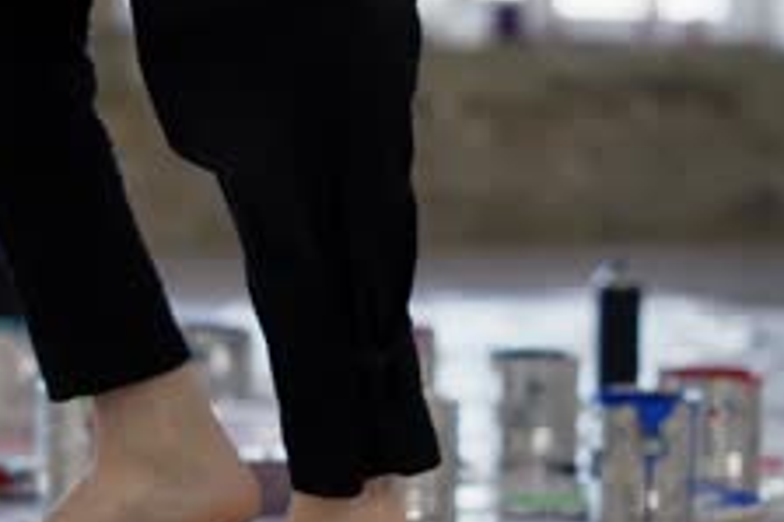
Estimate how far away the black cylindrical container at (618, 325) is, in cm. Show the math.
Endpoints: (617, 259), (620, 386)
Actual span ≈ 14.8 cm
Span in the image = sqrt((620 - 617)^2 + (386 - 259)^2) = 127 px
Focal length ≈ 2220 px
Depth = focal length * actual span / span in the image = 2220 * 14.8 / 127 = 258.7 cm
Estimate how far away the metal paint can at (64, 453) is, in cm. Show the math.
Endpoints: (44, 385), (44, 503)
Actual span ≈ 11.0 cm
Span in the image = 503 - 385 = 118 px
Depth = focal length * actual span / span in the image = 2220 * 11.0 / 118 = 206.9 cm
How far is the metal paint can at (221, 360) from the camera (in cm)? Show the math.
Endpoints: (217, 322), (217, 400)
Actual span ≈ 9.6 cm
Span in the image = 400 - 322 = 78 px
Depth = focal length * actual span / span in the image = 2220 * 9.6 / 78 = 273.2 cm
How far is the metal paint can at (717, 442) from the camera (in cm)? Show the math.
Endpoints: (722, 364), (722, 503)
Actual span ≈ 13.1 cm
Span in the image = 503 - 364 = 139 px
Depth = focal length * actual span / span in the image = 2220 * 13.1 / 139 = 209.2 cm
